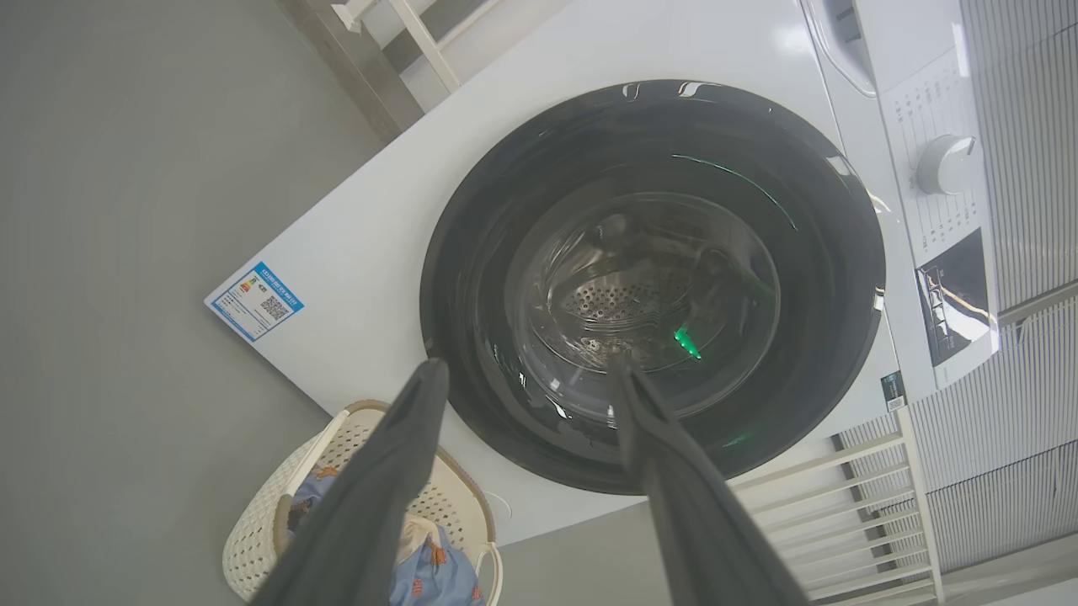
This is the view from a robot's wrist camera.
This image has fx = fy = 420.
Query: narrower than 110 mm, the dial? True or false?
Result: true
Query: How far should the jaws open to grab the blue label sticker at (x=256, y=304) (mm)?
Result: 69
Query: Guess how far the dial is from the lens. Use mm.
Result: 369
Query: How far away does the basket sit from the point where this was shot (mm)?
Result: 612
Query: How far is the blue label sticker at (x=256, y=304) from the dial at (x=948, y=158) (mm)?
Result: 753
